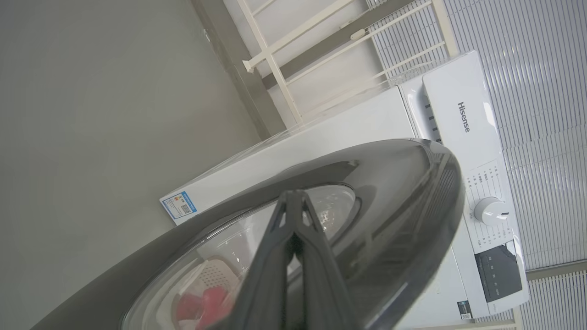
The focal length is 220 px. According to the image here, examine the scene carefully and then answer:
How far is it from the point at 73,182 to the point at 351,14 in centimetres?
130.4

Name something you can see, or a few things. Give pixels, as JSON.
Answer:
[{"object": "white rack", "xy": [274, 68]}, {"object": "door", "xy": [390, 192]}]

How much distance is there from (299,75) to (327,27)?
10.89 inches

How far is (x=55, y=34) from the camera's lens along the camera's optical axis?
0.560m

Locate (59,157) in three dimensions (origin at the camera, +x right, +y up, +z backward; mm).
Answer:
(-565, 48, -503)

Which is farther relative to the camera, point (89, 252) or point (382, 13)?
point (382, 13)

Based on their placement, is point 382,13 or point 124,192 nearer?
point 124,192

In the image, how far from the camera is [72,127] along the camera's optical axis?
0.515 metres

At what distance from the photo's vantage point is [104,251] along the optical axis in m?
0.522

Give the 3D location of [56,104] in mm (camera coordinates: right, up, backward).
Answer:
(-587, 179, -508)

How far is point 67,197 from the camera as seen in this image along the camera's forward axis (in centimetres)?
49.8

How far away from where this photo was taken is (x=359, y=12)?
107.9cm

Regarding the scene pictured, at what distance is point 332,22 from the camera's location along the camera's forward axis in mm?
1130

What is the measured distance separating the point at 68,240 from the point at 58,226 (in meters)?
0.038

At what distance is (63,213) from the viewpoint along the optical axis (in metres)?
0.487

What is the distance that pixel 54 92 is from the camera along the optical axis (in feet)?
1.680

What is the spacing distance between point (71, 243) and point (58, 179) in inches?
6.03
